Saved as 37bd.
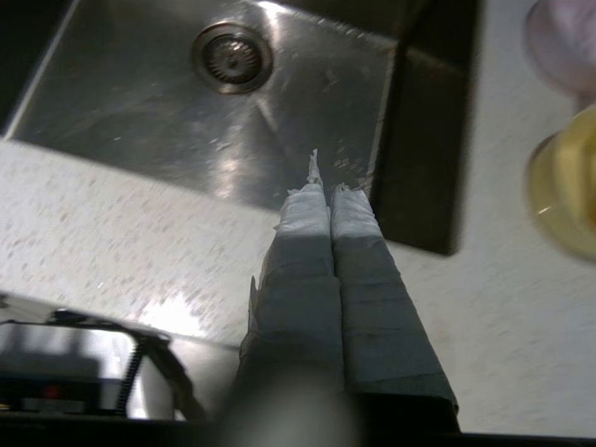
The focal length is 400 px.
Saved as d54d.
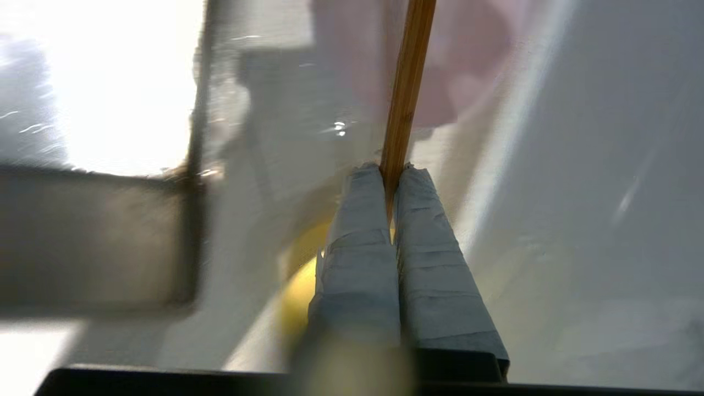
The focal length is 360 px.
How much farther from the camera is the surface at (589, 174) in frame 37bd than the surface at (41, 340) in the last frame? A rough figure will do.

104 mm

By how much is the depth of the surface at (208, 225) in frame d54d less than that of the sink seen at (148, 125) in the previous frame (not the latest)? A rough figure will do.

264 mm

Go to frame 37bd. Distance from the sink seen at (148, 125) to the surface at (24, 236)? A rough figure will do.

294 mm

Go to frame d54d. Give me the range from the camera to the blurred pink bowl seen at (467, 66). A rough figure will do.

235 mm

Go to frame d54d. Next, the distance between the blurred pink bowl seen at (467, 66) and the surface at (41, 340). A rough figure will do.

339 mm

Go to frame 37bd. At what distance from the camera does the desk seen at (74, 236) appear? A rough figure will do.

264 mm

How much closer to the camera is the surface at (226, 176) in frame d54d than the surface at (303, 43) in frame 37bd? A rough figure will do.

351 mm

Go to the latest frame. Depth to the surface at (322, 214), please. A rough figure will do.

269 mm

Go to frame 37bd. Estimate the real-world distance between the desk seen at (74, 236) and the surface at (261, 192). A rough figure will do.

279 mm

